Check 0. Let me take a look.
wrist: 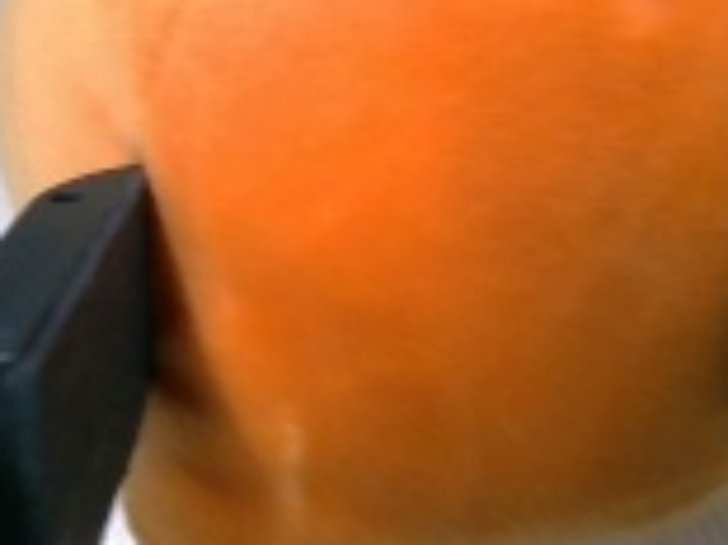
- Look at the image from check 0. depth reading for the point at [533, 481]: 0.091 m
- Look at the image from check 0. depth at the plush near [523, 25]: 0.075 m
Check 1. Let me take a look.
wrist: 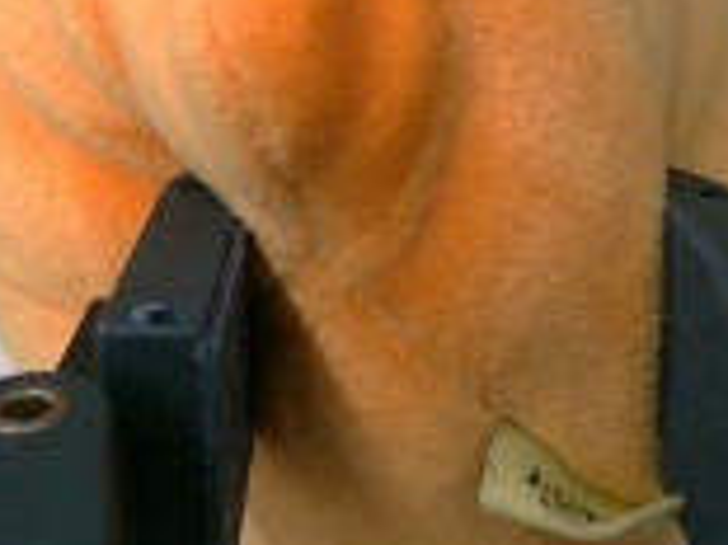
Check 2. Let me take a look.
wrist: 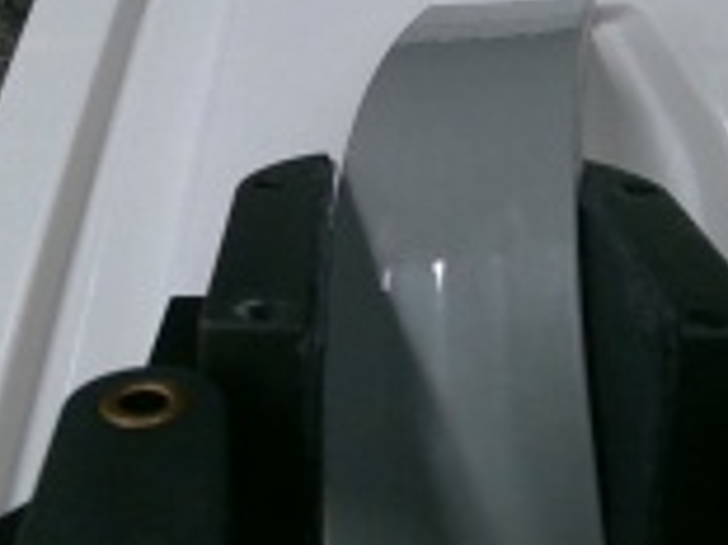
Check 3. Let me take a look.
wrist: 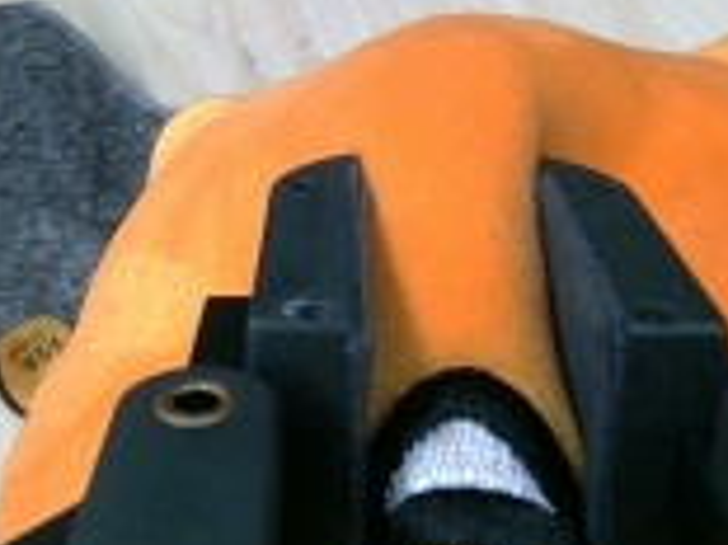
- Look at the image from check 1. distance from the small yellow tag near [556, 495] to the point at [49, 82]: 0.059 m
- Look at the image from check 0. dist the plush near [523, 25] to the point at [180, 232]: 0.032 m
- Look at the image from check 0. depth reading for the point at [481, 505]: 0.091 m
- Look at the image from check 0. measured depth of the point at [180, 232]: 0.085 m
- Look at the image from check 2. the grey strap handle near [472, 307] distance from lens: 0.087 m
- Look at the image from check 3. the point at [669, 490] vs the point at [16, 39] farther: the point at [16, 39]
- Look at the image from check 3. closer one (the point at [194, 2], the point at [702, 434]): the point at [702, 434]
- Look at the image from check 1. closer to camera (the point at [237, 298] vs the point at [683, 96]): the point at [237, 298]
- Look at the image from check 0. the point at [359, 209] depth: 0.079 m
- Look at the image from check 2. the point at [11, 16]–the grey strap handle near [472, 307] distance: 0.277 m
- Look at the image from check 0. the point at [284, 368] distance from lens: 0.084 m
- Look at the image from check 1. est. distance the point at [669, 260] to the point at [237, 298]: 0.038 m
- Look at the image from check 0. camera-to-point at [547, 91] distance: 0.076 m
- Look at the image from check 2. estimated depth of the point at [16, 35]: 0.312 m
